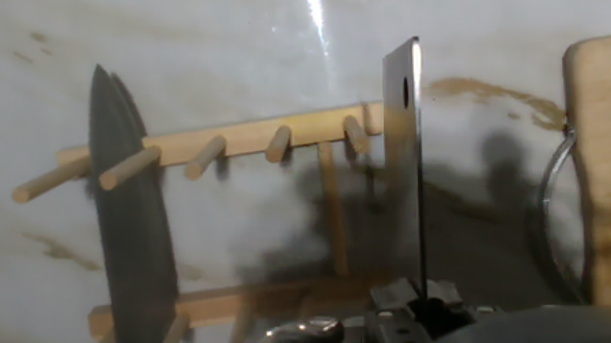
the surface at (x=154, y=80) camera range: 40.6 cm
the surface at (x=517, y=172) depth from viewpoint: 41.5 cm
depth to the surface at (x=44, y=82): 40.7 cm
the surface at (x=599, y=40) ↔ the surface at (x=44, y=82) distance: 35.7 cm
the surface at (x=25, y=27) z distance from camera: 40.2 cm
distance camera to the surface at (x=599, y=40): 38.5 cm
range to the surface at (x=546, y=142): 41.2 cm
